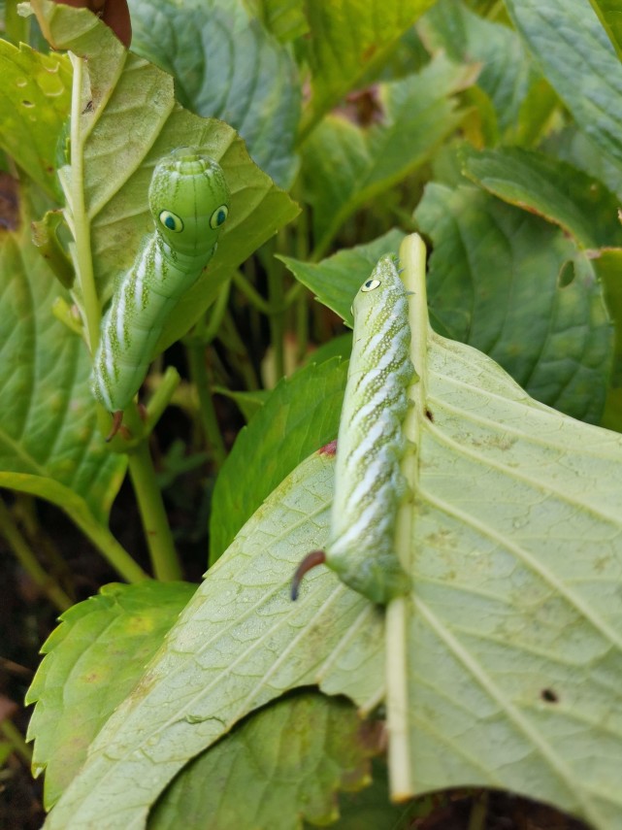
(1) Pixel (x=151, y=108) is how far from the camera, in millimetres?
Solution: 247
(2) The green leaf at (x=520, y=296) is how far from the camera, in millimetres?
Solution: 282
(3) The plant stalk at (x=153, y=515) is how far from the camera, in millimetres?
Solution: 297
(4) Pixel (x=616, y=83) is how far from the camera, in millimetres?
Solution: 281
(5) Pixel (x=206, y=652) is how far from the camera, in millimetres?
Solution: 224
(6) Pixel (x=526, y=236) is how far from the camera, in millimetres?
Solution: 286
